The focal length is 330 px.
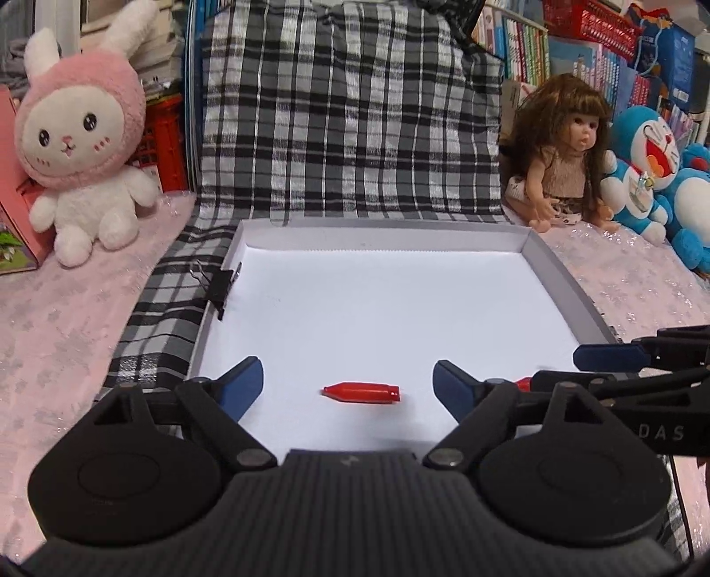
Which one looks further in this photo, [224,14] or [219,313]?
[224,14]

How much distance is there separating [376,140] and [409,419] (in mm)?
319

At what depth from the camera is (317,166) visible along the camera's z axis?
1.240 ft

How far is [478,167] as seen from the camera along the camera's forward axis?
0.396 meters

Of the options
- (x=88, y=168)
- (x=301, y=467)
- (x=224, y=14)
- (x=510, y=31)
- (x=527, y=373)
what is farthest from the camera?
(x=510, y=31)

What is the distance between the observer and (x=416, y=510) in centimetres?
4.5

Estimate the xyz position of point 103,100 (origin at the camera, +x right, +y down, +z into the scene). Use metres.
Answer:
(-0.238, -0.175, 0.213)

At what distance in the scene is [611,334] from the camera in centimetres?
20.3

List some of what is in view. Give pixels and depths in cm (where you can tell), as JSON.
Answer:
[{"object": "blue plush", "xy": [652, 164]}, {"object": "doll", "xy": [564, 150], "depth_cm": 37.1}, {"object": "black binder clip", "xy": [226, 284], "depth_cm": 22.1}, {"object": "pink bunny plush", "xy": [84, 147], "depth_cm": 22.5}, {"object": "white shallow tray", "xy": [381, 233], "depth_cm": 30.9}]

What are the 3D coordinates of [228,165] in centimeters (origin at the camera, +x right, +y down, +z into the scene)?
(-14.0, -13.4, 34.3)

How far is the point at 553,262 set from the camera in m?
0.283

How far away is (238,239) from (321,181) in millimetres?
151

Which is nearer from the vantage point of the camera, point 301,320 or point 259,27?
point 301,320

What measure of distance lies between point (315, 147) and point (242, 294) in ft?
0.688

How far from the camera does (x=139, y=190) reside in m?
0.327

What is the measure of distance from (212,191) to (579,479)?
1.318 feet

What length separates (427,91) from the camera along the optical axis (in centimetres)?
36.3

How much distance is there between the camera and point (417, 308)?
261mm
